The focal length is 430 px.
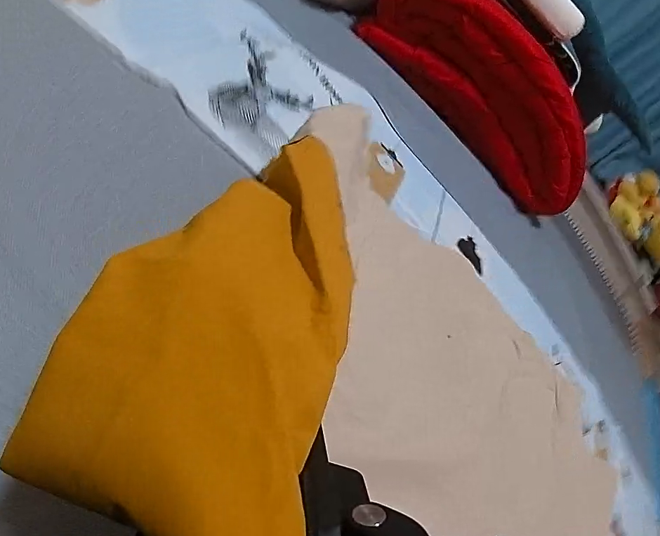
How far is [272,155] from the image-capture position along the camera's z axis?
0.379 m

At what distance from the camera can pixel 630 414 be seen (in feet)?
2.849

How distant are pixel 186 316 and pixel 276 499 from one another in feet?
0.125

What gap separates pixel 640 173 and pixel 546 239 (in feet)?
2.811

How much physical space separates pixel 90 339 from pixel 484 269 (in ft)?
1.855

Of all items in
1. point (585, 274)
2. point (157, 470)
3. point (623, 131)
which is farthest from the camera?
point (623, 131)

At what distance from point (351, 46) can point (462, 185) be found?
314 millimetres

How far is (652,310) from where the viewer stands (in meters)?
1.324

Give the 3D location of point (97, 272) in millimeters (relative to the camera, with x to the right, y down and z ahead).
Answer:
(-128, 0, 215)

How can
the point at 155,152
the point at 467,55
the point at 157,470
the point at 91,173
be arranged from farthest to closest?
1. the point at 467,55
2. the point at 155,152
3. the point at 91,173
4. the point at 157,470

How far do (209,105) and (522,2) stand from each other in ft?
2.458

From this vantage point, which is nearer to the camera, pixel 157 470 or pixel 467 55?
pixel 157 470

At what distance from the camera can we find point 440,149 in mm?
706

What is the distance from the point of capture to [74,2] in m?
0.320

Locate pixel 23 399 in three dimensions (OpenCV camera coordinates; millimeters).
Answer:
(-140, 57, 155)

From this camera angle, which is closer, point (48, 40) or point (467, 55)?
point (48, 40)

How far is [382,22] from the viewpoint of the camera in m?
0.744

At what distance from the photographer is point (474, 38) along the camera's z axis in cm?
68.9

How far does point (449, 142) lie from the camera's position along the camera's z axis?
76.6 cm

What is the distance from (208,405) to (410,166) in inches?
21.62

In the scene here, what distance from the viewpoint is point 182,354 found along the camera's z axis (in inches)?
2.87

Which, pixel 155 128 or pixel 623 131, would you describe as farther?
pixel 623 131

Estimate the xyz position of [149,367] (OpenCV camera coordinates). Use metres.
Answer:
(-0.031, 0.017, 0.069)
